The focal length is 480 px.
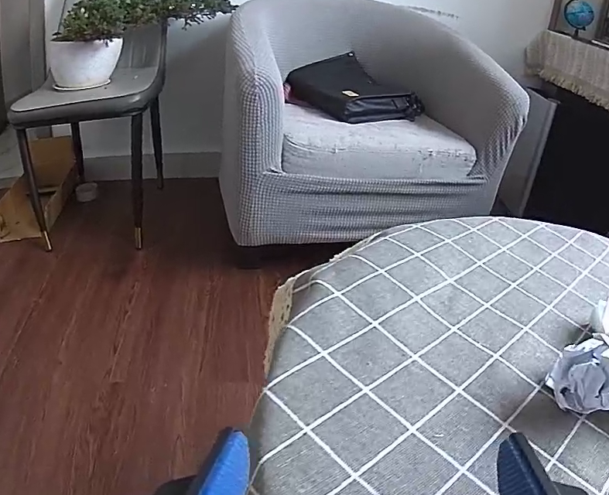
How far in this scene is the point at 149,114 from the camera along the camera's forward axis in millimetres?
1529

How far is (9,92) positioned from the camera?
2.249 meters

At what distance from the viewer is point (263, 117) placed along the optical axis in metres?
0.939

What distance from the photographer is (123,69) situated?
1.334m

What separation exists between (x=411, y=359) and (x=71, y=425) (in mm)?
773

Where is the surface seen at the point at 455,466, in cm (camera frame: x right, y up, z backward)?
(6.9, -10.1, -19.6)

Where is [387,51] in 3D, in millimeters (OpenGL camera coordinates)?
(233, 606, -1357)

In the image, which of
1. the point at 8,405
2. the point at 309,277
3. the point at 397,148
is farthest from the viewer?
the point at 397,148

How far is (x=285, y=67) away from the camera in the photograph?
1342 millimetres

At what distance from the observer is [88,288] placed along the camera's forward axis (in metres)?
1.127

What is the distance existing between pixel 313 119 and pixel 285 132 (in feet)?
0.481

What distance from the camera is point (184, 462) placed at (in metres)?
0.734

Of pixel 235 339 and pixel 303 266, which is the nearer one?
pixel 235 339

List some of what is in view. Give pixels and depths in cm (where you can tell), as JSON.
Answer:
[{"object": "cardboard box", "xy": [30, 198]}, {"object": "small globe", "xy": [576, 13], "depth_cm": 134.8}, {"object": "black bag", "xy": [353, 90], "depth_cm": 122.5}, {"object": "grey tub armchair", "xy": [367, 128], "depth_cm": 112.6}, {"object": "potted bonsai", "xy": [94, 35], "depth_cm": 103.1}, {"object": "grey dining chair", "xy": [96, 97], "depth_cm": 110.2}]

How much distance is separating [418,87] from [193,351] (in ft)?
3.077

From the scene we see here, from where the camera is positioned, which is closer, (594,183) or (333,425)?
(333,425)

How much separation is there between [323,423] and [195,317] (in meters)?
0.882

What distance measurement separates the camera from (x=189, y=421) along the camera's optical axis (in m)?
0.811
